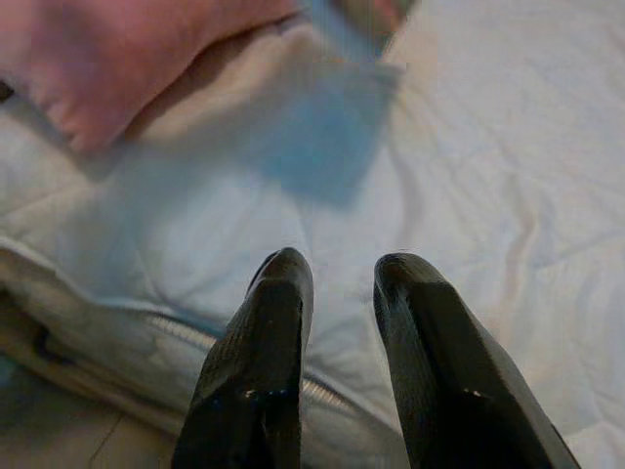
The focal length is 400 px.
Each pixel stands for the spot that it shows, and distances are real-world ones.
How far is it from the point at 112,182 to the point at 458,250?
0.251 m

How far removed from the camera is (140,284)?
0.285 meters

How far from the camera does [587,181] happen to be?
0.973 feet

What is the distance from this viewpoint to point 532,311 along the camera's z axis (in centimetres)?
24.4

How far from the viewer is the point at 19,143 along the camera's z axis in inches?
11.89

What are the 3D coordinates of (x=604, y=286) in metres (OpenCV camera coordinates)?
(0.185, 0.035, 0.249)

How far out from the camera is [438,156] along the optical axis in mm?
309

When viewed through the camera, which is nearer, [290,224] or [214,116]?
[290,224]

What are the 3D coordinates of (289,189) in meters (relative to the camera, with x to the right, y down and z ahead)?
(-0.017, -0.030, 0.287)

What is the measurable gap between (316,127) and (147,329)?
0.211 m

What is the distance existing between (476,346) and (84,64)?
298mm

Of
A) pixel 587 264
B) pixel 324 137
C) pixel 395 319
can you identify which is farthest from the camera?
pixel 324 137

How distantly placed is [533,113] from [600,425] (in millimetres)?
248

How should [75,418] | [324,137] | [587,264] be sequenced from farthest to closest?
1. [75,418]
2. [324,137]
3. [587,264]

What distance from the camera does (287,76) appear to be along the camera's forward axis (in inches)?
14.08

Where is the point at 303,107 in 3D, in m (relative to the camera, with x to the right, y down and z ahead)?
(-0.008, -0.104, 0.333)

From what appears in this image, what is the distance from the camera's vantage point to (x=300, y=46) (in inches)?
15.35

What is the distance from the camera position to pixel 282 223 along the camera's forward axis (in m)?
0.276

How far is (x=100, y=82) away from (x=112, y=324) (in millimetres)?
188

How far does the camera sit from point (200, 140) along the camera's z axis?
0.306 meters

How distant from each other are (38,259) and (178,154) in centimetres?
12.9

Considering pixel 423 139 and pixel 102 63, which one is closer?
pixel 102 63

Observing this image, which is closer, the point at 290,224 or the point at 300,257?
the point at 300,257
